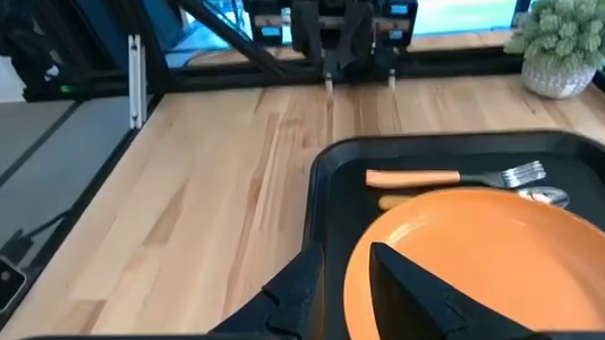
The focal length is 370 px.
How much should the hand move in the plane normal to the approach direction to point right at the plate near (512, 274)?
177 millimetres right, 138 millimetres down
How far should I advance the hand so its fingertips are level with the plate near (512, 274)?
About 204 millimetres
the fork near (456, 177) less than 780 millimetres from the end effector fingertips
Yes
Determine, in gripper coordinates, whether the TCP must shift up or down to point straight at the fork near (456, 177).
Down
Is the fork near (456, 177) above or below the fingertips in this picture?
Above
